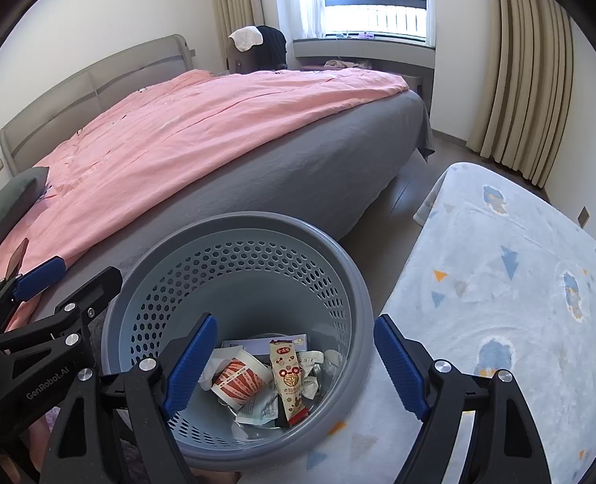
[request] Depth reading at pixel (309, 256)? Use meters.
[reply] 0.264
[request] Depth reading at pixel (408, 67)? Use meters.
[reply] 1.485
[request] Depth reading at pixel (277, 221)? Use meters.
[reply] 0.266
[request] Depth reading at pixel (283, 95)? Use meters.
[reply] 0.474
